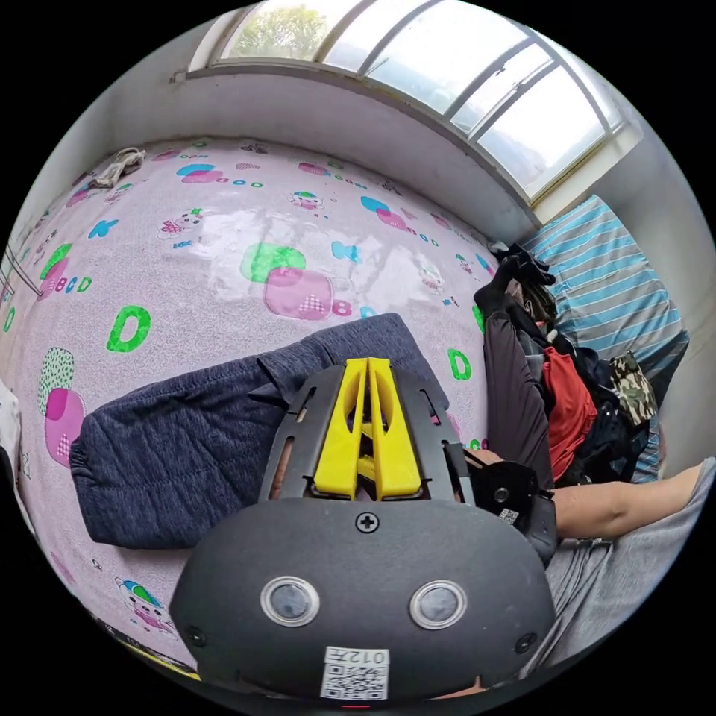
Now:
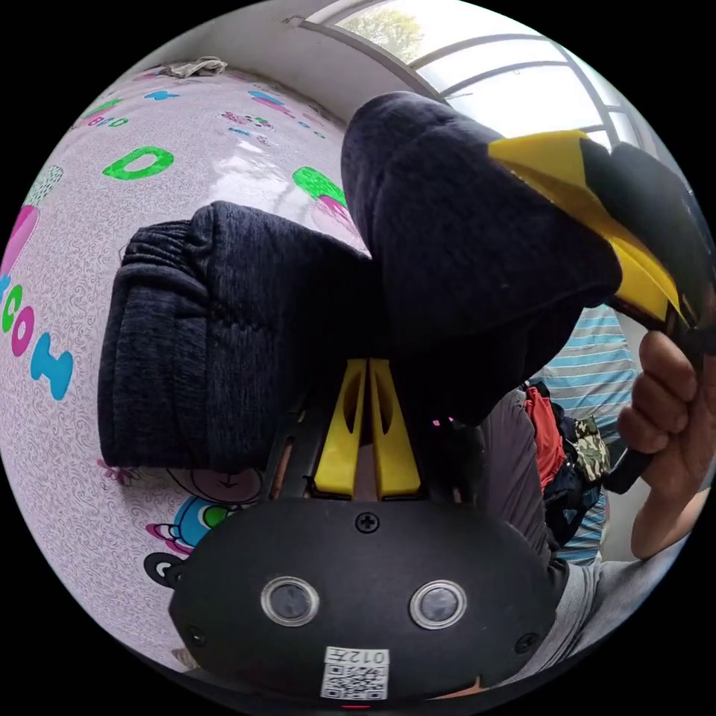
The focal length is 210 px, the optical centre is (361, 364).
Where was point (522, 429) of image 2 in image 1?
[529, 406]
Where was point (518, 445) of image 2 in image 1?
[525, 427]
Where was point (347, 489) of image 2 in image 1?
on the gripper
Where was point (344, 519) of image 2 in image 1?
on the gripper
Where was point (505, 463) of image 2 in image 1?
[511, 447]
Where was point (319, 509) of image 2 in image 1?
on the gripper
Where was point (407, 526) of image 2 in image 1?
on the gripper
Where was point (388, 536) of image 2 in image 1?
on the gripper
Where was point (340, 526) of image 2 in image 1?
on the gripper
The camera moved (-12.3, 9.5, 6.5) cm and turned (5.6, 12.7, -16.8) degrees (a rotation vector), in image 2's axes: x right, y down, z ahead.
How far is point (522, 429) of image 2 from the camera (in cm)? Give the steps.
Same point in image 1: (529, 406)
Lens distortion: too large to triangulate
Estimated depth ≈ 39.3 cm
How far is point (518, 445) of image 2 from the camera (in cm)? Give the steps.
Same point in image 1: (525, 427)
Lens distortion: too large to triangulate
Estimated depth ≈ 36.5 cm
